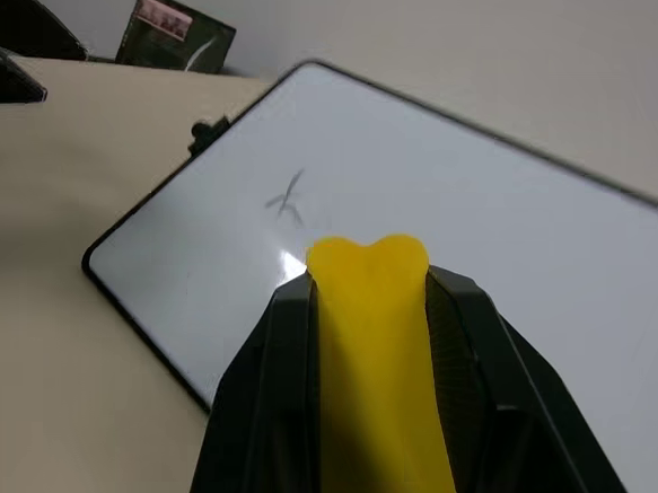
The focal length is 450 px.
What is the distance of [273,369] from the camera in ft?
0.218

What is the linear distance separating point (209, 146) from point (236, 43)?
0.684 meters

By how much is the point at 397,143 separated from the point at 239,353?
0.195 m

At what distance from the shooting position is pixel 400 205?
8.79 inches

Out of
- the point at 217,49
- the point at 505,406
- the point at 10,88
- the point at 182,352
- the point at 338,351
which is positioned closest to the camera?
the point at 505,406

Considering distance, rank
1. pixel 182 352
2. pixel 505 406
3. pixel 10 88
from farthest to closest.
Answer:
1. pixel 182 352
2. pixel 10 88
3. pixel 505 406

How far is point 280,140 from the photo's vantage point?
10.33 inches

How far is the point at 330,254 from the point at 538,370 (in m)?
0.050

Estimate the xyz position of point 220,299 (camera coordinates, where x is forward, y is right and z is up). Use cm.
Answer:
(21.7, -5.3, -2.6)

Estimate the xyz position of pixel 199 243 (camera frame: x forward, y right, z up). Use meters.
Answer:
(0.236, -0.069, 0.002)

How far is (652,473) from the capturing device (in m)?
0.151

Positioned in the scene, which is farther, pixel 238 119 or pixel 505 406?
pixel 238 119

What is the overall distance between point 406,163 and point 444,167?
0.020 meters

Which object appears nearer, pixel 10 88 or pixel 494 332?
pixel 494 332

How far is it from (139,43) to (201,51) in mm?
172

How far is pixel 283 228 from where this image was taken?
0.230m

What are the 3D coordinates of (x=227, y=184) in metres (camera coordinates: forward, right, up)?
(0.252, -0.058, 0.035)

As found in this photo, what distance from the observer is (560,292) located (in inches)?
7.34

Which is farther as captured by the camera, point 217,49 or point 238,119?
point 217,49

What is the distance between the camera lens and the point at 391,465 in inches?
3.22

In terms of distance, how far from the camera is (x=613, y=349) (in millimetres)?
171

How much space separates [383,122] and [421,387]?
0.195m

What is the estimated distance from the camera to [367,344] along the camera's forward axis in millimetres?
92
